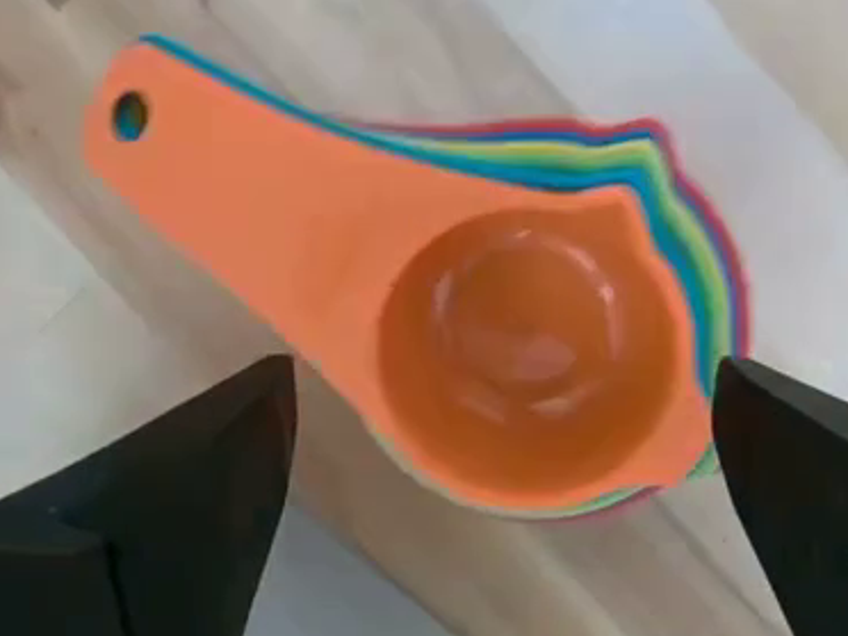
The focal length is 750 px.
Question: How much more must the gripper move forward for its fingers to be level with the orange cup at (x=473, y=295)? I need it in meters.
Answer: 0.040 meters

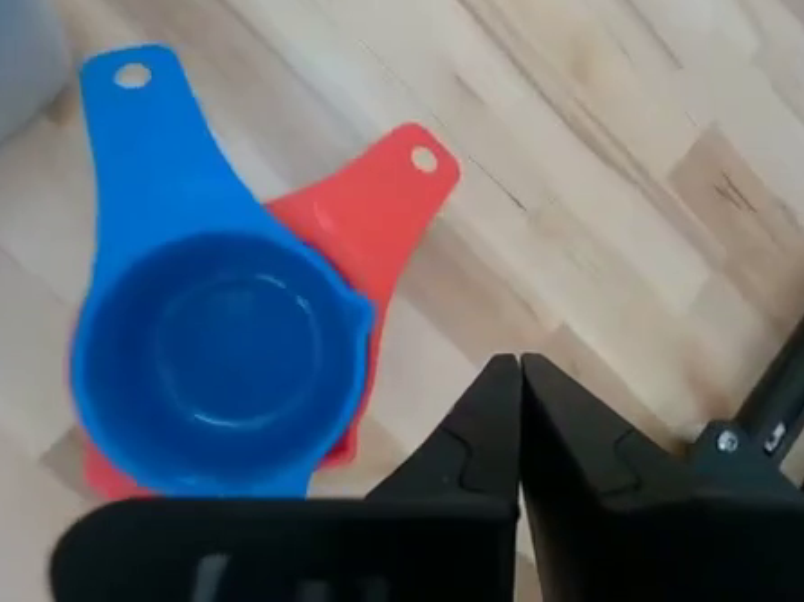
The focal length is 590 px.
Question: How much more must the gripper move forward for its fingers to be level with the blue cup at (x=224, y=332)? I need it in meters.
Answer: 0.096 meters

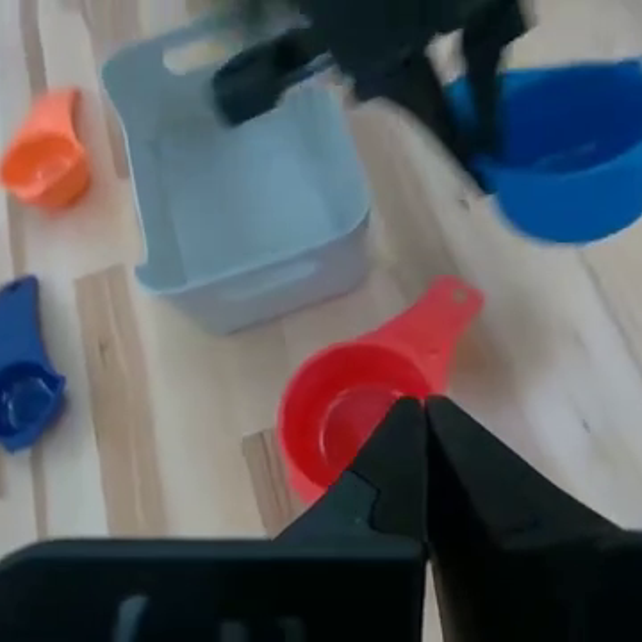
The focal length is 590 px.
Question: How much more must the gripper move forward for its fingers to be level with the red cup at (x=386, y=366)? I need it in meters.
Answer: 0.202 meters

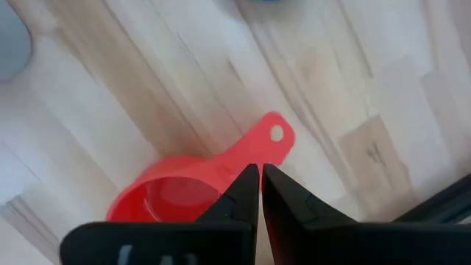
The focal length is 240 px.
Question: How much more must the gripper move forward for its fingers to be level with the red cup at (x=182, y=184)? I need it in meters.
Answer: 0.074 meters

